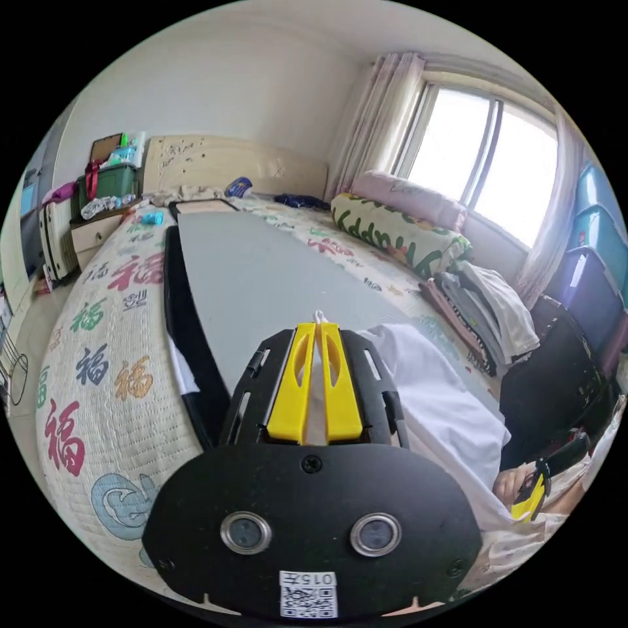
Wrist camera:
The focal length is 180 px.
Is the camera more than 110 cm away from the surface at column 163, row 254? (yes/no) no
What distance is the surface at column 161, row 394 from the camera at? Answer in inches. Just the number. 9.3
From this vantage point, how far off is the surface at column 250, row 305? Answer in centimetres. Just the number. 46.2
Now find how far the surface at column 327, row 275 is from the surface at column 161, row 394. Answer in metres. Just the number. 0.645
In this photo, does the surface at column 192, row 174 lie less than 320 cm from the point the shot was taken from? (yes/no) yes
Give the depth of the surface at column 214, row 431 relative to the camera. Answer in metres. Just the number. 0.227
